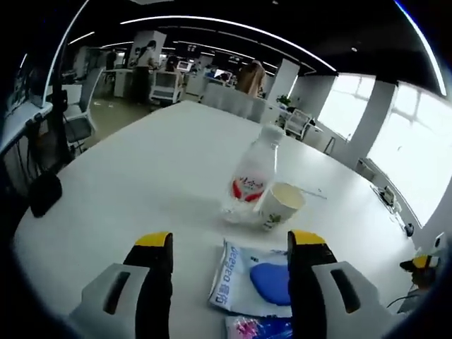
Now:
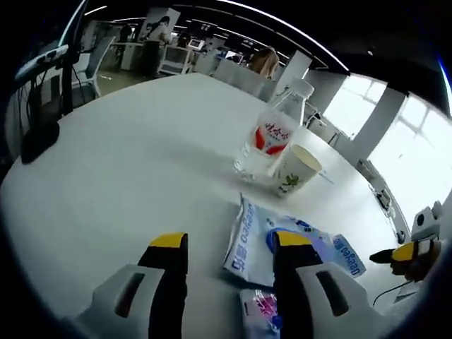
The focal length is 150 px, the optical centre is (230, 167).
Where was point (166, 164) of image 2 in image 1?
[159, 217]
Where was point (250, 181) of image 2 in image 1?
[236, 221]
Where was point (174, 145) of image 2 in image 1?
[165, 196]
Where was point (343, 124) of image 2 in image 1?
[339, 126]
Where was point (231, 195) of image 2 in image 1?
[216, 239]
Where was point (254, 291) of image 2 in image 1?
[236, 317]
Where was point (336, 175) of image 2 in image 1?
[334, 186]
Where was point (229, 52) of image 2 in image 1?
[217, 71]
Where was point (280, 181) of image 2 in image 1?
[264, 219]
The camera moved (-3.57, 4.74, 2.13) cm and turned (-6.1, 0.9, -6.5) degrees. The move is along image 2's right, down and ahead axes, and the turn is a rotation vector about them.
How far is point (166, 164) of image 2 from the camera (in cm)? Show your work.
Match in image 1: (159, 217)
Lens distortion: too large to triangulate
Depth by eye ≈ 19.7 cm
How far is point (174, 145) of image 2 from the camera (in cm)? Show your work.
Match in image 1: (165, 196)
Lens distortion: too large to triangulate
Depth by eye ≈ 23.3 cm
